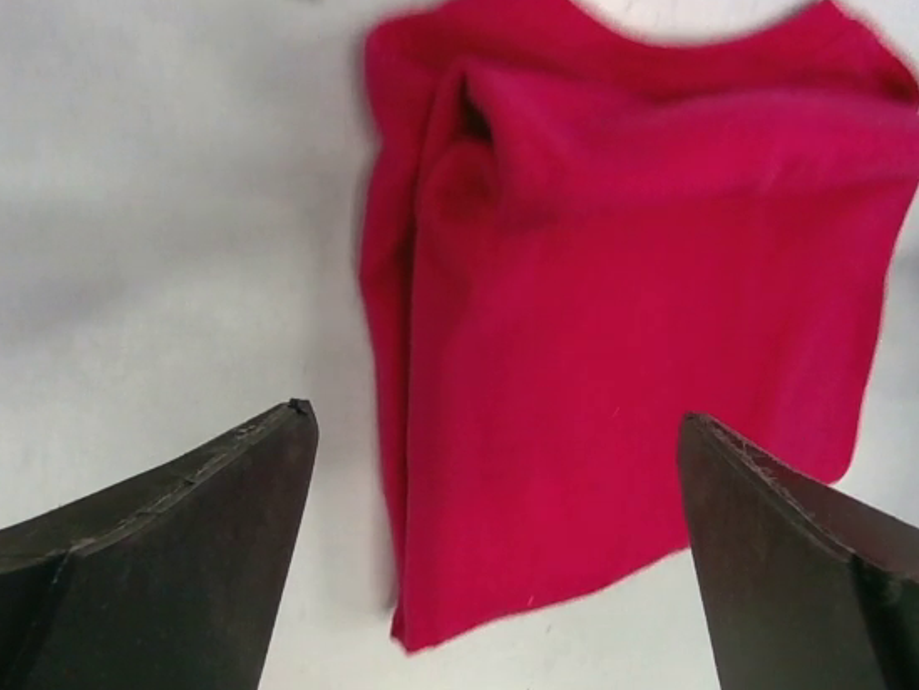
### The red cloth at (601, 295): how far in front of the fingers, along the direction the hand points? Roughly is fine.
about 9 cm

### Work out how far left or right the red cloth is from the claw. Roughly is fine.
3 cm right

